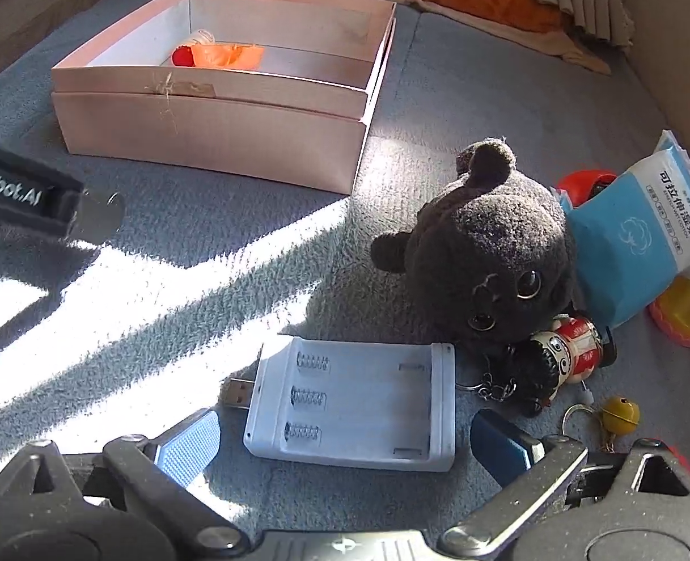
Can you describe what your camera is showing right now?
My gripper is over a sunlit grey-blue fabric surface holding a white battery charger with a USB plug, a dark plush toy, a small figure keychain, a blue packet and an open pale pink box.

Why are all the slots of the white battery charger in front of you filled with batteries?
They aren't filled; the charger's slots are empty.

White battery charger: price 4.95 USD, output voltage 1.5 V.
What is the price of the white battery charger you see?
4.95 USD

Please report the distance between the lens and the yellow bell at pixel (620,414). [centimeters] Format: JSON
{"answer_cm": 15.5}

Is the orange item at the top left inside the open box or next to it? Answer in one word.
Inside

